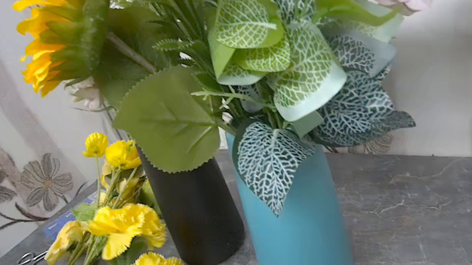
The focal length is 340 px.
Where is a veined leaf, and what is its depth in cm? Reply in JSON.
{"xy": [165, 117], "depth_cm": 23.2}
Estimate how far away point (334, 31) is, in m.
0.211
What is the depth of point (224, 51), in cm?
19.1
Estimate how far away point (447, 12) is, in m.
0.479
